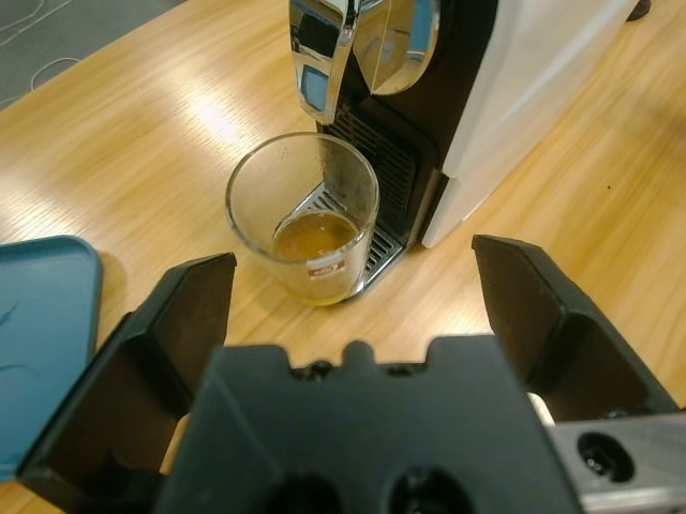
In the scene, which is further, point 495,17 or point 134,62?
point 134,62

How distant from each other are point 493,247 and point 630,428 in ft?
0.22

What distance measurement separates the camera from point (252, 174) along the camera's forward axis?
0.16m

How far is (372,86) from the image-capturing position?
0.385ft

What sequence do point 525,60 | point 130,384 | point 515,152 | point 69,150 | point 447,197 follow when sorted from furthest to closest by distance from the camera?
point 69,150 > point 515,152 > point 447,197 > point 525,60 > point 130,384

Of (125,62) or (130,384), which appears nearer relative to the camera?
(130,384)

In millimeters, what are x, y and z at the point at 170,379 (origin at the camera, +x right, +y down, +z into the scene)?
(-45, 26, 80)

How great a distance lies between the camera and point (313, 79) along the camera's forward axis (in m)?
0.11

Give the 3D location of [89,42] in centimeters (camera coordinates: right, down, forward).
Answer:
(-124.5, -112.6, 146.6)

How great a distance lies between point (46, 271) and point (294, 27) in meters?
0.27

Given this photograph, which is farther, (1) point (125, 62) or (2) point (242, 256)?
(1) point (125, 62)

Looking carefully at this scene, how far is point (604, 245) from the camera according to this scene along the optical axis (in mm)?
259

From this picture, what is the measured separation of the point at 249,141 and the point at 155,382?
27.0 cm

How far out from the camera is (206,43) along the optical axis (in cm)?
34.5

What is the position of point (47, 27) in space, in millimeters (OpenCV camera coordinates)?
(-1547, -1283, 1525)

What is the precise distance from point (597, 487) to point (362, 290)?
0.19 metres

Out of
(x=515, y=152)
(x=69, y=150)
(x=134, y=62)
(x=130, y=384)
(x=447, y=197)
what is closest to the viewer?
(x=130, y=384)

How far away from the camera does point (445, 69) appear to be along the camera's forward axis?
10.8cm

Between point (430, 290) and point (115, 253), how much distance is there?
0.25m

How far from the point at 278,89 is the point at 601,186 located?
31.8 cm

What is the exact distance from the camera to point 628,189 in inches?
11.02

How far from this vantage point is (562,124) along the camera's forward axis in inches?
12.02

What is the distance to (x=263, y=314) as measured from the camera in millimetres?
238
